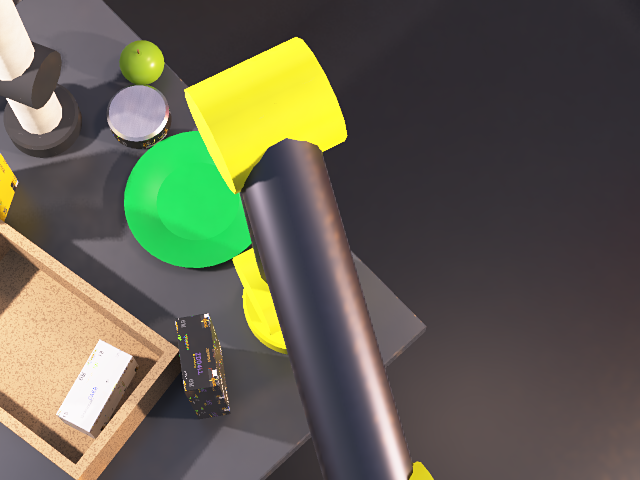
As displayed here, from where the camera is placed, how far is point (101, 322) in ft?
5.827

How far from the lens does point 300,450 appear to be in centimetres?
264.1

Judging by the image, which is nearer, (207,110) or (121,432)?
(207,110)

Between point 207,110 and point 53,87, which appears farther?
point 53,87

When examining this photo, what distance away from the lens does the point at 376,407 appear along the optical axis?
1199mm

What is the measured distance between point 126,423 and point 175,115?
0.445m

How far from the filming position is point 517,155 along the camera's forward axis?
2832 millimetres

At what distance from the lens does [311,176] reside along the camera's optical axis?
1219 millimetres

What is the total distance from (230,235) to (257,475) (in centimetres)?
31.9

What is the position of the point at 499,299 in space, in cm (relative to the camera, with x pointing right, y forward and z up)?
(36.1, 273.2, -12.0)

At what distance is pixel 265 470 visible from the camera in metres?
1.712

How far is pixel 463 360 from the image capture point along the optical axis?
269.2 centimetres

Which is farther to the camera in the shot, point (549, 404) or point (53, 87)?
point (549, 404)

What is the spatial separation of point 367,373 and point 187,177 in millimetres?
704

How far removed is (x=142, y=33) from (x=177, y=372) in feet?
4.470

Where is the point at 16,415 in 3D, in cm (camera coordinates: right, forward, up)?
(-38.8, 173.8, -22.4)

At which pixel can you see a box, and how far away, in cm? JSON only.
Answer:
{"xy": [202, 366], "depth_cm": 159.2}

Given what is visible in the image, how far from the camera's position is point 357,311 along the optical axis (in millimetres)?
1213
